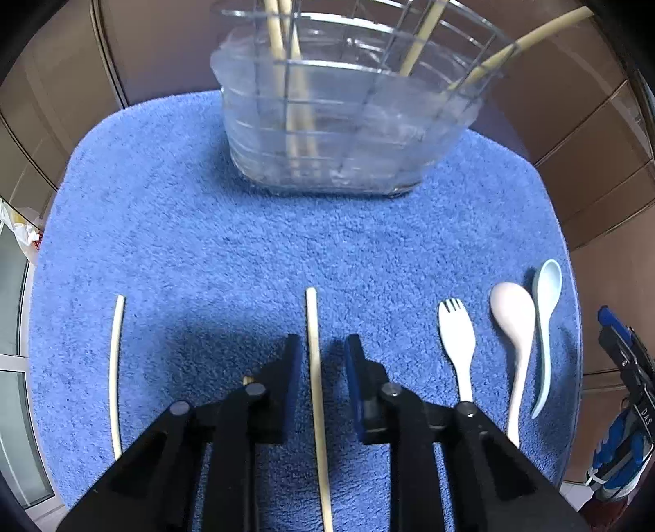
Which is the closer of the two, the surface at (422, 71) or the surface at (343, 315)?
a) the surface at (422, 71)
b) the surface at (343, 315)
a)
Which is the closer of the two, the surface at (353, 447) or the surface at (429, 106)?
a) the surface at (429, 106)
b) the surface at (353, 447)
a)
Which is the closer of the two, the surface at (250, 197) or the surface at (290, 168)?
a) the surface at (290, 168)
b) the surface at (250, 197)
a)
